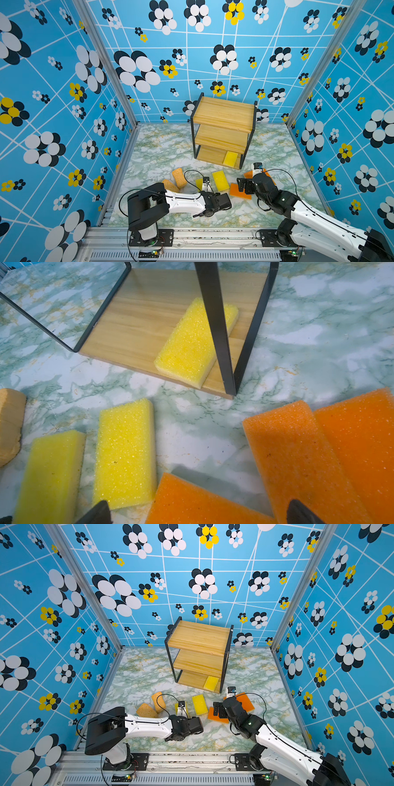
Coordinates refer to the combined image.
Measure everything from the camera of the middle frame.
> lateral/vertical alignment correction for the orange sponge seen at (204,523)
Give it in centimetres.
Right by 0.8 cm and down by 8.1 cm.
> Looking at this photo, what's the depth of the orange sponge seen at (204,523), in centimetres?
17.0 cm.
